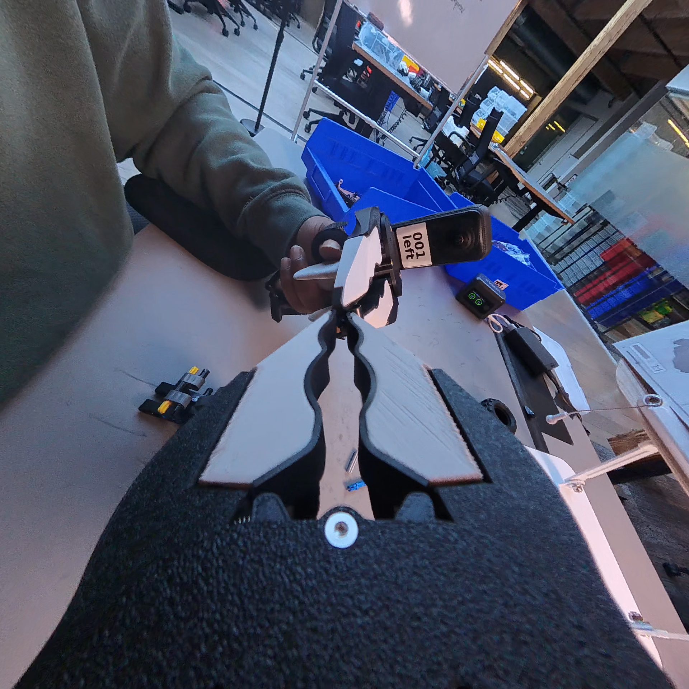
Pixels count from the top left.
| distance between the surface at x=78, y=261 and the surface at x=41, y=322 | 0.05 m. |
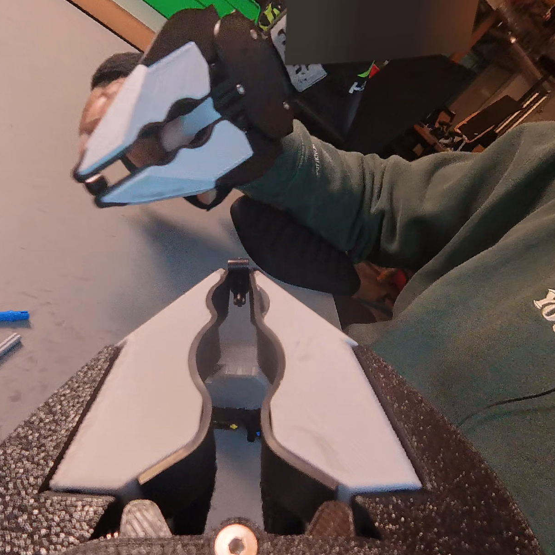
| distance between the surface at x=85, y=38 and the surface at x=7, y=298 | 0.44 m. |
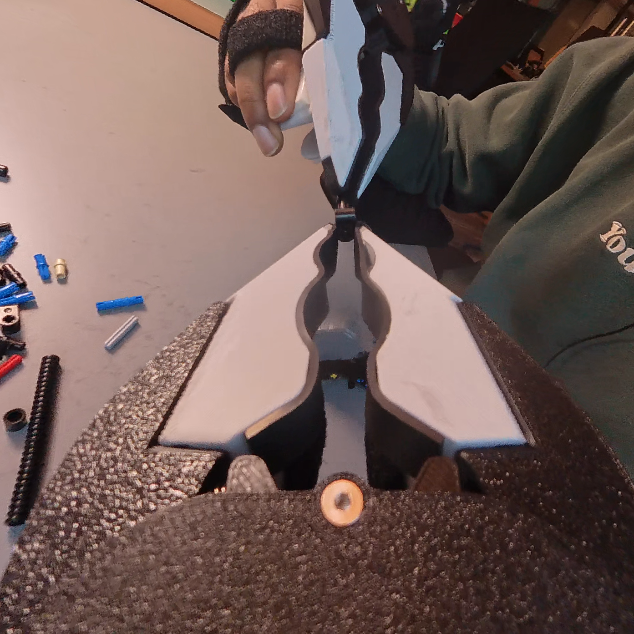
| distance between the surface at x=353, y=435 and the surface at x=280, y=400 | 0.18 m. |
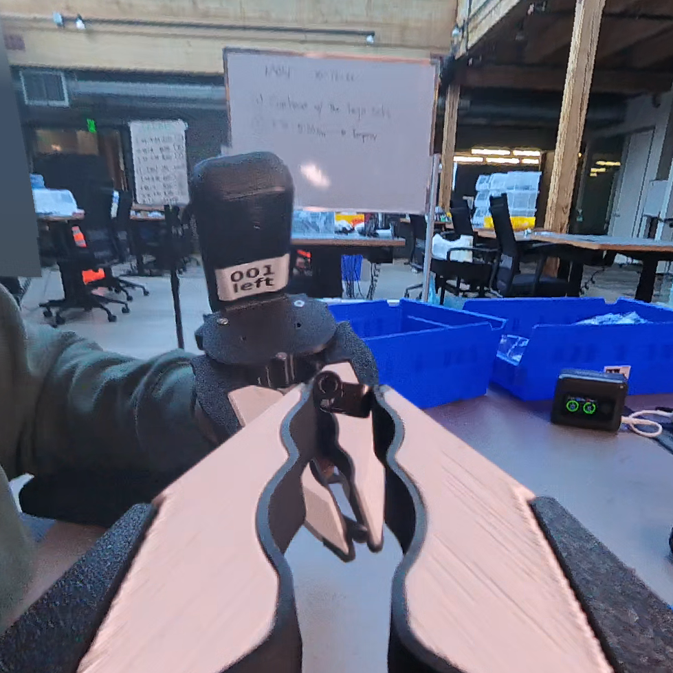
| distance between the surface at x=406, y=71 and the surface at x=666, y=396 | 2.20 m. |
